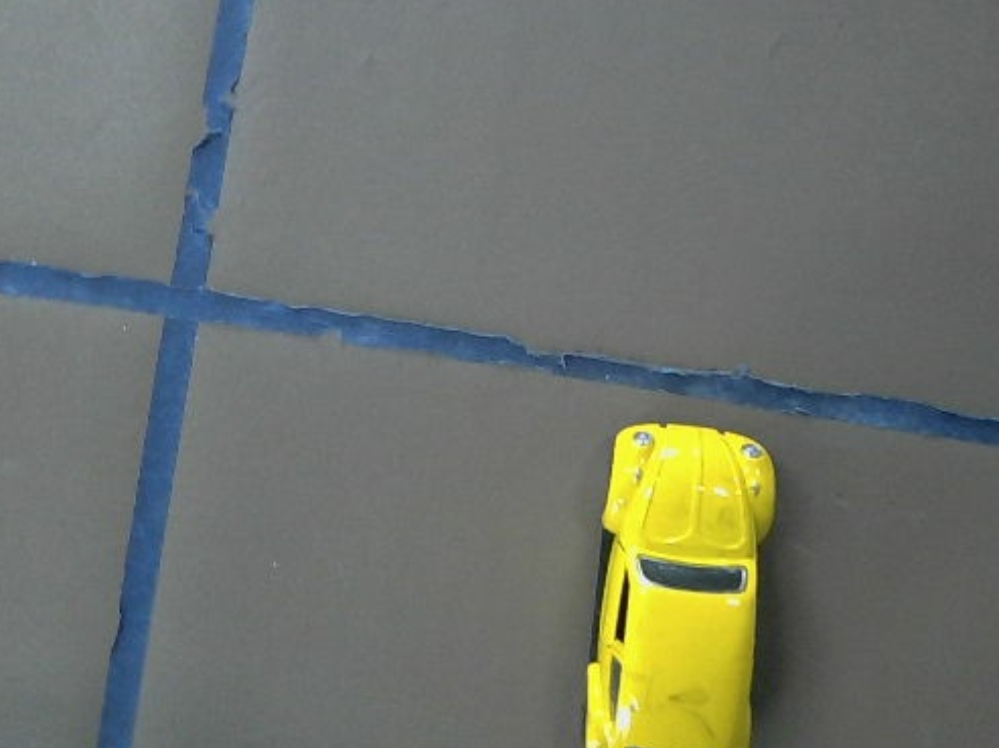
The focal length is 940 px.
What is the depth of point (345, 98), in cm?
28.6
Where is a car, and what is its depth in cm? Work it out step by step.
Position in the image: (689, 511)
Edges: (596, 606), (753, 623)
Size in the image = sqrt((753 - 596)^2 + (623 - 606)^2) = 158 px
True size ≈ 4.6 cm
Depth = focal length * true size / size in the image = 940 * 4.6 / 158 = 27.4 cm
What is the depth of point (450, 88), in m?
0.288
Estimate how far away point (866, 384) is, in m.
0.291
